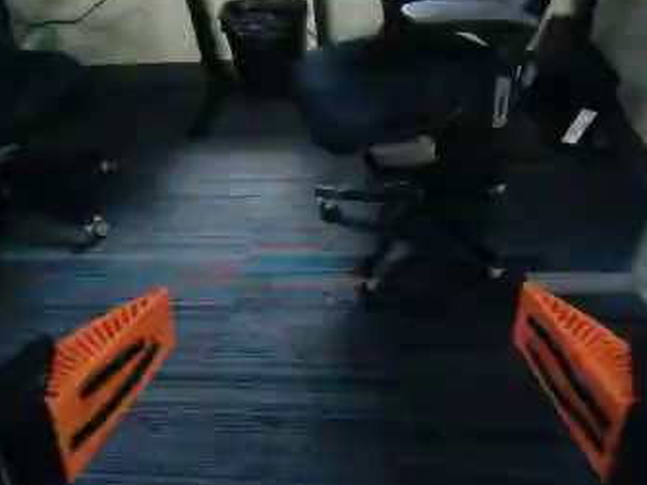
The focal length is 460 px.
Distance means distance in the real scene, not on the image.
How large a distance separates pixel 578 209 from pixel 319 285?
871 mm

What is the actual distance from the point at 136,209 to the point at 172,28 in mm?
1076

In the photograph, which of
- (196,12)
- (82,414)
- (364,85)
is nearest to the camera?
(82,414)

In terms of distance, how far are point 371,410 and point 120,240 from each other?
0.958 meters

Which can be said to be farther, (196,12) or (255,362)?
(196,12)

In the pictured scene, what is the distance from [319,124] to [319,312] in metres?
0.508

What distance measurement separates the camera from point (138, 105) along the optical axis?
6.993 feet

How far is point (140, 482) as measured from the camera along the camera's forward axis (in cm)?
100.6

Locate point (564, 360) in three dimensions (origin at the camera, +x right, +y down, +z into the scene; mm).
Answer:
(76, 37, 146)

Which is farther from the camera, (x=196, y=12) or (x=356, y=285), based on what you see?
(x=196, y=12)

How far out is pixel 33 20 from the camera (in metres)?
2.180

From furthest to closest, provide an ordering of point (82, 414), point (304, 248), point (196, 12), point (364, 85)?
point (196, 12)
point (304, 248)
point (364, 85)
point (82, 414)

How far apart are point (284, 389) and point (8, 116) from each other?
3.213 ft

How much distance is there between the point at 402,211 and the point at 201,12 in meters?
1.334

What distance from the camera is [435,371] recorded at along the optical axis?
3.635ft

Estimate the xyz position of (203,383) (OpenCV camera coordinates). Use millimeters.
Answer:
(-283, 329, 1144)

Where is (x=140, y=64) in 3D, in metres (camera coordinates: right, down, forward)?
(-0.944, -0.916, 2.322)

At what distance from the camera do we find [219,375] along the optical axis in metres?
1.155

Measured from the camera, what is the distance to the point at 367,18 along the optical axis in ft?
6.661

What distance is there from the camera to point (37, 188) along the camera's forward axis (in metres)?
1.660

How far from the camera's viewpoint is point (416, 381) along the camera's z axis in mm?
1096

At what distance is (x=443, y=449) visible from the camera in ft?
3.259
